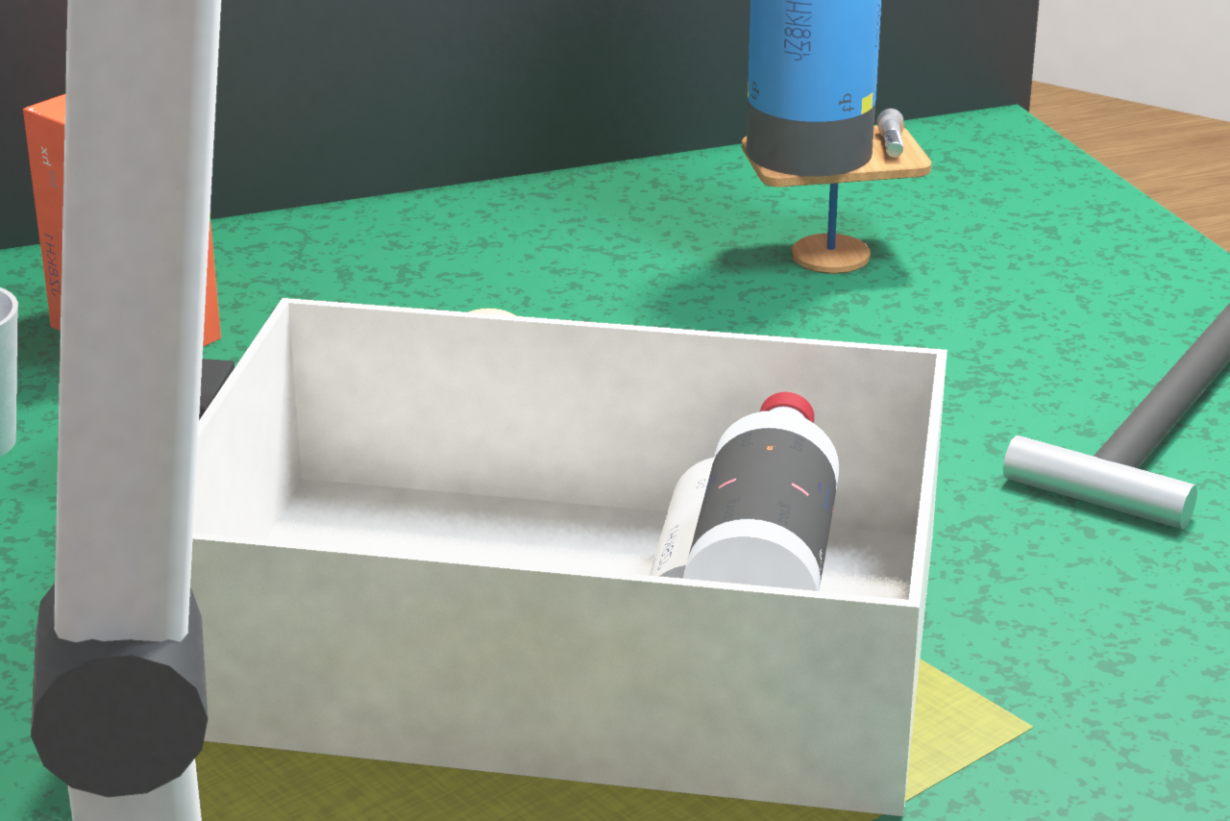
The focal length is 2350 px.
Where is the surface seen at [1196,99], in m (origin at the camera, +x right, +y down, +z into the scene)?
(0.888, -0.475, 3.586)

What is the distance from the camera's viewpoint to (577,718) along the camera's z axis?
3.720 feet

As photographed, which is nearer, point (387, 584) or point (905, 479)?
point (387, 584)

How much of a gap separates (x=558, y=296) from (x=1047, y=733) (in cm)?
56.7

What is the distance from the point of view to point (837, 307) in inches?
63.62

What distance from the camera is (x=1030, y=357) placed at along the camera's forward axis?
61.05 inches

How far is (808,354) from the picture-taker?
1.31 metres

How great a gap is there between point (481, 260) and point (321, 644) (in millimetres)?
589

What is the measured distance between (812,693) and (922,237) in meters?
0.68

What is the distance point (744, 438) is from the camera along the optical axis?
3.930 feet

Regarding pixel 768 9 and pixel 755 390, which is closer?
pixel 755 390

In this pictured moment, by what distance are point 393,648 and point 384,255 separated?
1.982ft

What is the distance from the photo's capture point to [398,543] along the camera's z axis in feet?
4.39

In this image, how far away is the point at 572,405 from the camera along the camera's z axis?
1347 millimetres

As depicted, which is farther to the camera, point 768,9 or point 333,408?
point 768,9

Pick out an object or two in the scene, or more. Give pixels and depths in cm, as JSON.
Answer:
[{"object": "hammer", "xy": [1131, 444], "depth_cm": 139.9}, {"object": "bolt", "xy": [892, 131], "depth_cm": 163.8}]

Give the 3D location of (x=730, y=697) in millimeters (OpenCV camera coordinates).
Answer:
(55, 136, 1113)

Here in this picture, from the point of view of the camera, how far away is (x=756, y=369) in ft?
4.32
